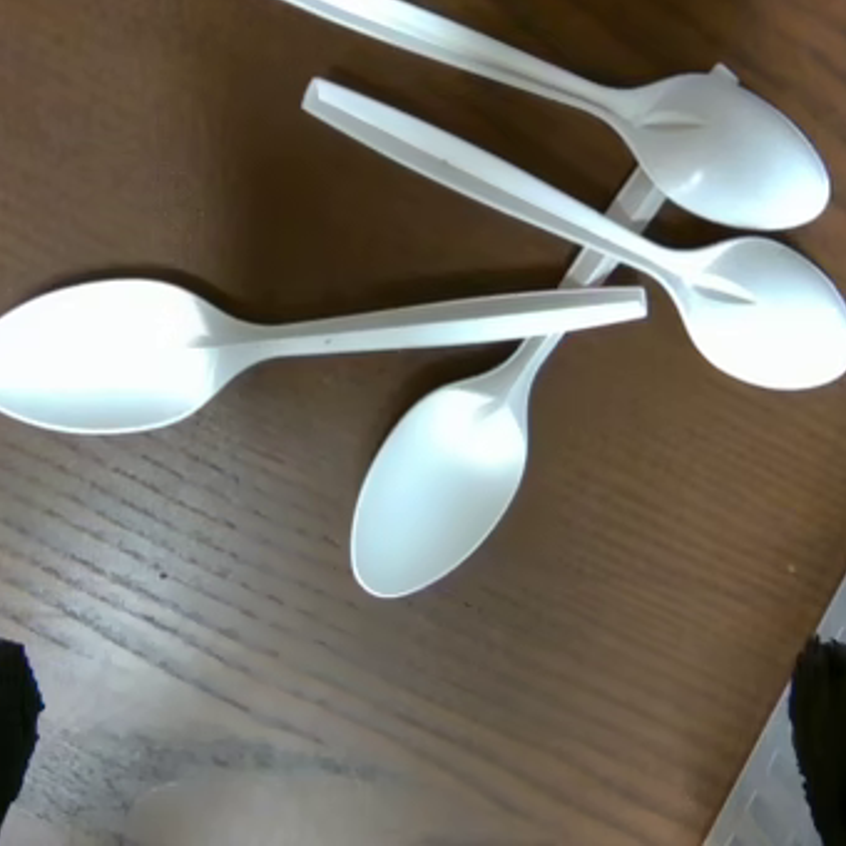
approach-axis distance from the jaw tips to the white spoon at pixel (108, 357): 4.3 inches
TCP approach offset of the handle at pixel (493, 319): 4.9 inches
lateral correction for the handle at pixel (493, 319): right by 0.9 inches
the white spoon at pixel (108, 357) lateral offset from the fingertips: left by 2.8 inches
